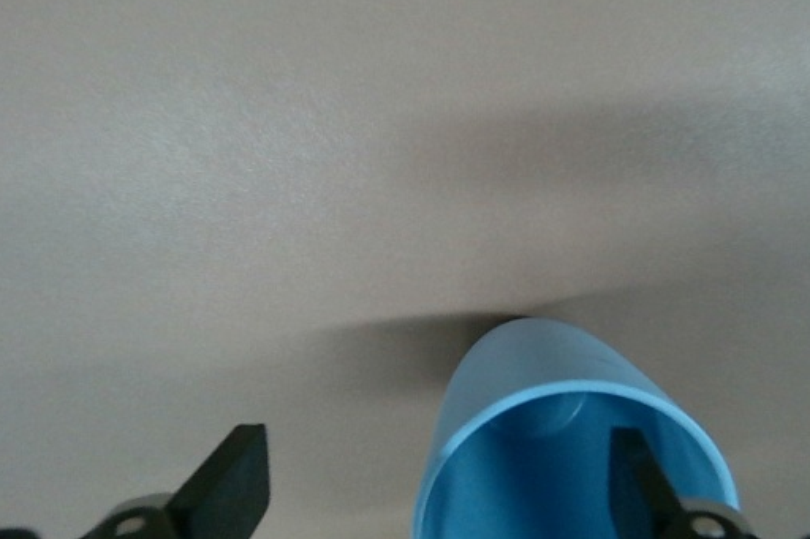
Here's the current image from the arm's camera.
Q1. which direction should the robot hand go, and how much, to face the cup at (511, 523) straight on
Use cm.
A1. Right: 2.1 cm, down: 2.5 cm

Q2. How far does the hand need to go straight ahead to be even with the cup, in cm?
A2. 1.5 cm

